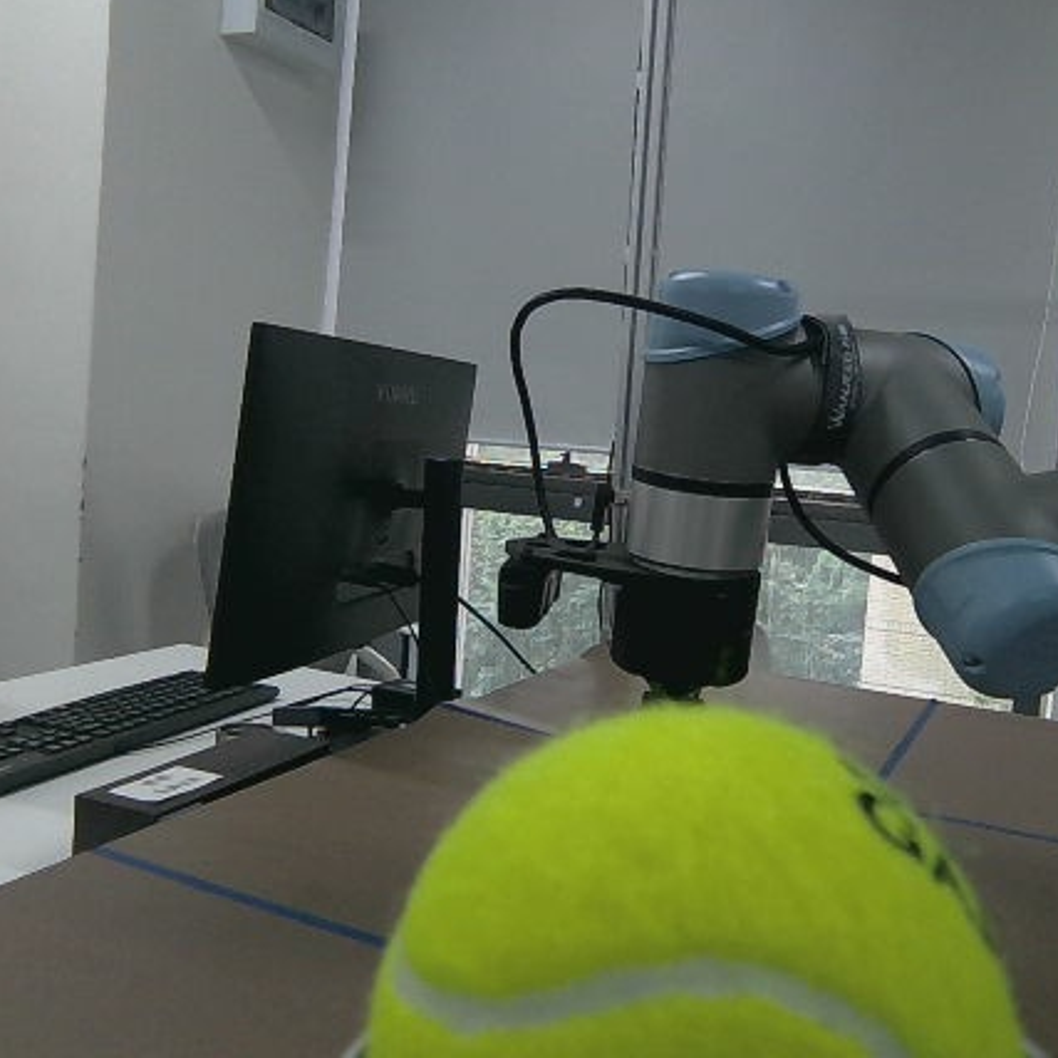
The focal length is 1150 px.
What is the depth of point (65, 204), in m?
2.191
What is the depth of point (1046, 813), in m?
0.919
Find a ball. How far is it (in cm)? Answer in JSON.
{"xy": [690, 883], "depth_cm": 12.6}
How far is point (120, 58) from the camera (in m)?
2.192
